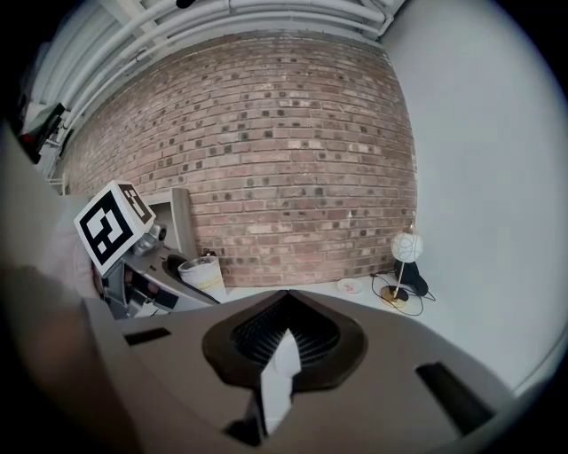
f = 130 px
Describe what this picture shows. A fisheye view from a gripper shows a brick wall beside a plain pale wall, with a black-and-white marker cube, a white bucket-like container and a small lamp-like object with a round white top.
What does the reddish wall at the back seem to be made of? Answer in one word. Brick
In this picture, how far from the camera is the spot at 204,273? In centimetres, please. Number only. 14.1
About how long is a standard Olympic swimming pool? 50 metres
distance from the spot at 204,273 to pixel 183,176? In centimetres, please. Number only. 71.0
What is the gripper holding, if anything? It doesn't appear to be holding anything clearly identifiable.
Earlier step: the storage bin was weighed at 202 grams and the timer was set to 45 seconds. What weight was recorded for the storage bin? The storage bin was weighed at 202 grams.
